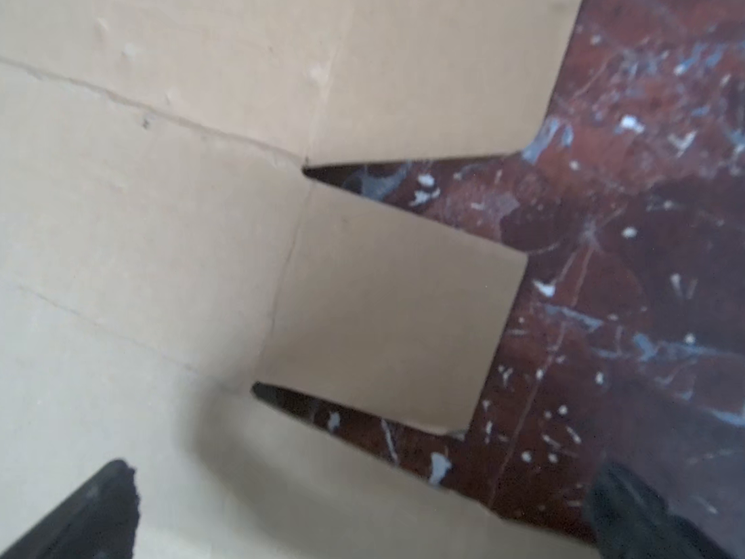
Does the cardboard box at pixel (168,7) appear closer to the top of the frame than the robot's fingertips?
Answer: yes
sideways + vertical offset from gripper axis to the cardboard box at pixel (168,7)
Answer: 4.8 cm left and 8.1 cm up
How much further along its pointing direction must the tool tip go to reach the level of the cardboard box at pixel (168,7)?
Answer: 5.9 cm
